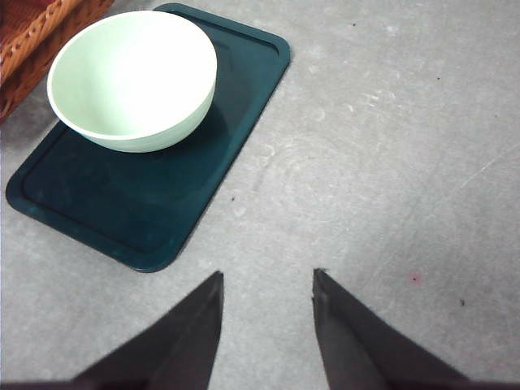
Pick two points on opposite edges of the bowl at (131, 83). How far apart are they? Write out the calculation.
Real span ≈ 12.6 cm
Edges: (47, 81), (214, 81)
Span in the image = 214 - 47 = 167 px
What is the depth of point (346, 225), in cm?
30.4
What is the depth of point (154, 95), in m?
0.346
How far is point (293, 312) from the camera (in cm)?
27.7
